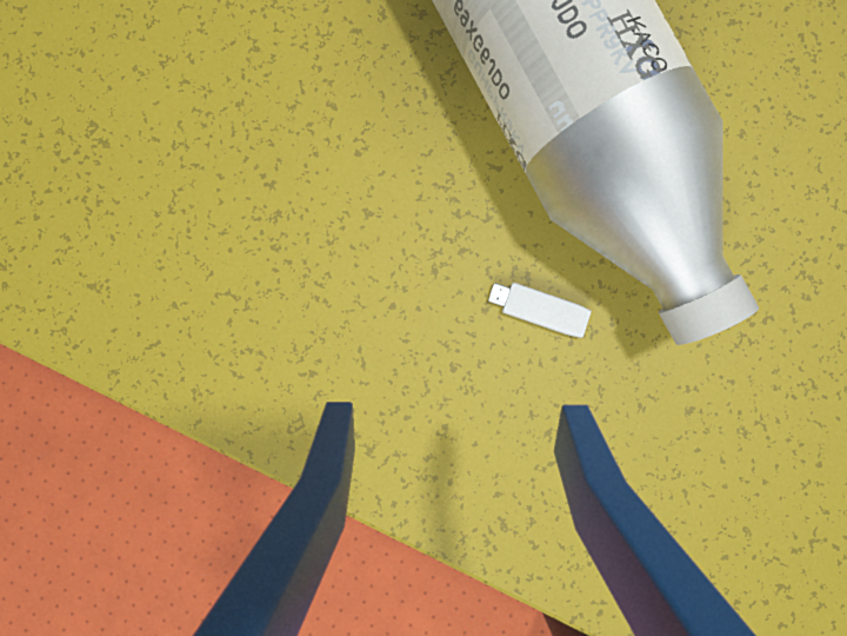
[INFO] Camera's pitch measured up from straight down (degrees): 4
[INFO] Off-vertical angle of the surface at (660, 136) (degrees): 88
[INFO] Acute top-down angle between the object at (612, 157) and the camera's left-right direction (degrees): 63
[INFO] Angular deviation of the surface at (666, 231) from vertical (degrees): 56
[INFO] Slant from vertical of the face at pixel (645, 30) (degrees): 69
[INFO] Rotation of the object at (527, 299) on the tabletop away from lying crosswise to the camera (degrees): 19
